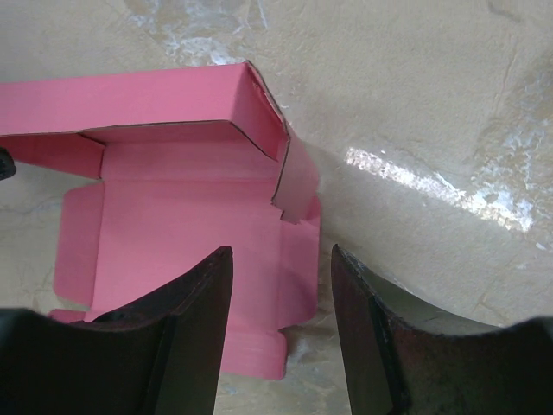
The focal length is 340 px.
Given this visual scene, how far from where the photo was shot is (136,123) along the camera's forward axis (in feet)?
0.358

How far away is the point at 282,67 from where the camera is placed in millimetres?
187

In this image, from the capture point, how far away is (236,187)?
0.624 feet

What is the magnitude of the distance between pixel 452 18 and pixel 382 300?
0.514 ft

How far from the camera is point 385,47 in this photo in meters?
0.175

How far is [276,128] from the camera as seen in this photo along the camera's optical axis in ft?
0.466

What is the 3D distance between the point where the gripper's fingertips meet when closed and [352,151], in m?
0.070

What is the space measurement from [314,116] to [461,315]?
12.7 cm

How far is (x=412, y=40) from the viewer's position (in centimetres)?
17.2

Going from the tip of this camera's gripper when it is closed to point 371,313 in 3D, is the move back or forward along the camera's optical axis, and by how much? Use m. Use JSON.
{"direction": "back", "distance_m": 0.071}

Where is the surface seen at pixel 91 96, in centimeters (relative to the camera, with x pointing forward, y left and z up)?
(11.8, 6.8, 4.1)

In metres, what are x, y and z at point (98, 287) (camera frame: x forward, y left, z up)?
(0.210, 0.115, -0.046)

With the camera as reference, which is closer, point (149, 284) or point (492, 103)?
point (492, 103)

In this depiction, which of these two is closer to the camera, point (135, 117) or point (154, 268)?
point (135, 117)

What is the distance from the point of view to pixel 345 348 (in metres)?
0.113

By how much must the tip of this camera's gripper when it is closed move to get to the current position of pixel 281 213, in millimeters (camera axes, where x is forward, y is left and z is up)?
(35, 0, 18)

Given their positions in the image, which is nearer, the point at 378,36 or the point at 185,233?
the point at 378,36

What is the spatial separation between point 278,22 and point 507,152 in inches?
5.41

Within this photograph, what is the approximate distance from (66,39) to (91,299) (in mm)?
169

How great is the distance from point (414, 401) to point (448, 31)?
0.574 ft

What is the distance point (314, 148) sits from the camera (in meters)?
0.184

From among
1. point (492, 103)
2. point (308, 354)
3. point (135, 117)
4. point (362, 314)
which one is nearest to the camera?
point (362, 314)

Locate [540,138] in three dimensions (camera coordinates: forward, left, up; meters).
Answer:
(0.160, -0.123, 0.035)

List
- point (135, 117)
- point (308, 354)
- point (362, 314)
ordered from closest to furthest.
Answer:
point (362, 314) → point (135, 117) → point (308, 354)

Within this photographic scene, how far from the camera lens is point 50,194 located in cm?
22.3

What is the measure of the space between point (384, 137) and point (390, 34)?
5.3cm

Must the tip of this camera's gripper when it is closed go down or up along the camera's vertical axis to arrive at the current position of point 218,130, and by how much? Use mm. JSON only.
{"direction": "up", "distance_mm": 60}
